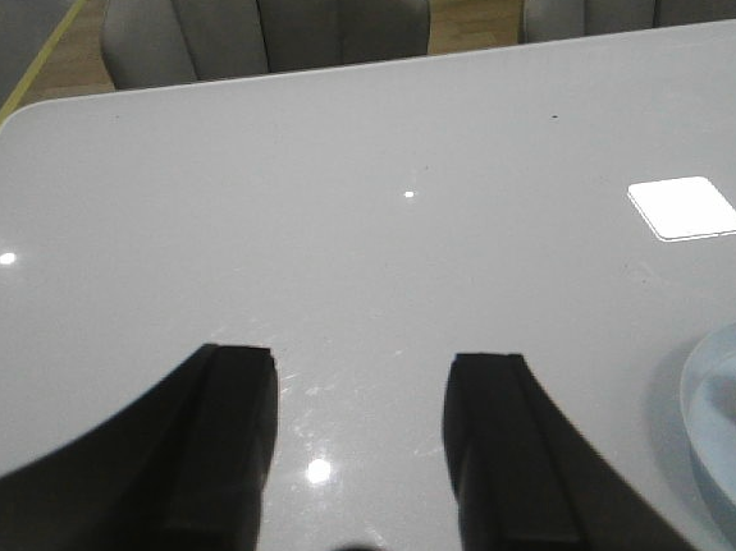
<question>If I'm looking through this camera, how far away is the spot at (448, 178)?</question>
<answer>24.0 inches from the camera.</answer>
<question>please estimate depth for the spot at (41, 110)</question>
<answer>The camera is 30.6 inches from the spot at (41, 110).</answer>
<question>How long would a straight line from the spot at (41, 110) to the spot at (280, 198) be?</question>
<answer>Straight line: 15.2 inches.</answer>
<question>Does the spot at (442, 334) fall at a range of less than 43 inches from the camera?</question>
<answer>yes</answer>
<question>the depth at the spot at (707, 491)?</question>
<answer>Close to 14.1 inches.</answer>
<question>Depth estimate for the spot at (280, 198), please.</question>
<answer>I'd say 23.9 inches.</answer>
